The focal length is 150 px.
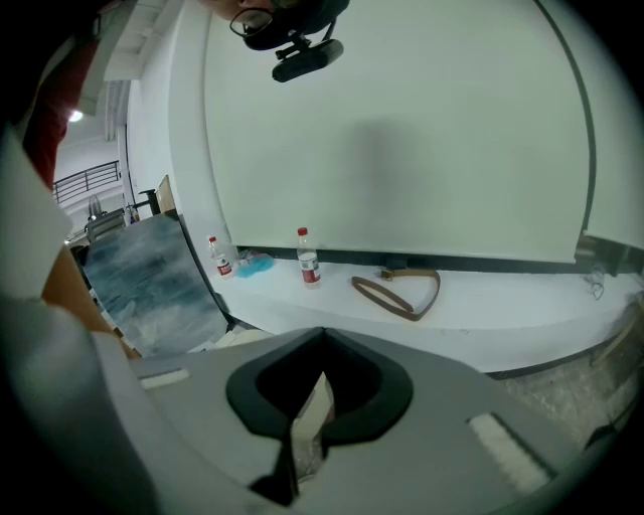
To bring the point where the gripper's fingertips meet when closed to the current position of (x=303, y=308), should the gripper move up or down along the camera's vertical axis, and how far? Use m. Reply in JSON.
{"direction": "down", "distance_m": 0.124}

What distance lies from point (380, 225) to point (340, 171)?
214mm

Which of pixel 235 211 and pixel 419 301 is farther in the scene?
pixel 235 211

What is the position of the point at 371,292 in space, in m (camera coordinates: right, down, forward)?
(0.154, 0.122, 0.476)

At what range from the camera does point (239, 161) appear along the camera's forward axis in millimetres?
566

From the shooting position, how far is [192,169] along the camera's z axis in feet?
1.885

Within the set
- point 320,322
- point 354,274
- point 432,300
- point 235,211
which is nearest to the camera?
point 432,300

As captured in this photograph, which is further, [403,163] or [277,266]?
[277,266]

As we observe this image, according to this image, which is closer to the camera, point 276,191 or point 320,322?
point 320,322

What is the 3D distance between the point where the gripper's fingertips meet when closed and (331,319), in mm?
377

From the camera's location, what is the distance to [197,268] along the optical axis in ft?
2.188

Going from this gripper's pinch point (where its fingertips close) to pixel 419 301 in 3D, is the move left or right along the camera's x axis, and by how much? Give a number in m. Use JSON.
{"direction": "right", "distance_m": 0.293}

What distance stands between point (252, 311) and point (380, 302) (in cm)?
57.8

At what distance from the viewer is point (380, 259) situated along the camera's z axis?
61.7 cm

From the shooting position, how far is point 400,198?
40.4 centimetres

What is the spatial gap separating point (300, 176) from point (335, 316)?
48.1cm

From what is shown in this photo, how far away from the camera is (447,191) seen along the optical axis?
339mm

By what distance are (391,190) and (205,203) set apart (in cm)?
88.5

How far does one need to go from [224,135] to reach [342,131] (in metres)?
0.585

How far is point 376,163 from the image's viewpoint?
1.273ft

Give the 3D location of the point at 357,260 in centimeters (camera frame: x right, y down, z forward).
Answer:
(14.7, 2.2, 66.1)

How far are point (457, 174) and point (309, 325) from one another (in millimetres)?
663

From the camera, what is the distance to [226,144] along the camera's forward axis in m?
0.551

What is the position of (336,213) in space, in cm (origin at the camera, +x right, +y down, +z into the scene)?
(4.1, -14.1, 50.7)

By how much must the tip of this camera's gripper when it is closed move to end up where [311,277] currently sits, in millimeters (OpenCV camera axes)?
(-38, 24, 414)

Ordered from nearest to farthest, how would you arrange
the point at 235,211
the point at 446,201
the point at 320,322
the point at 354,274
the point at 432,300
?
the point at 446,201 < the point at 432,300 < the point at 320,322 < the point at 354,274 < the point at 235,211

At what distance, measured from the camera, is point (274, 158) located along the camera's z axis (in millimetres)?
502
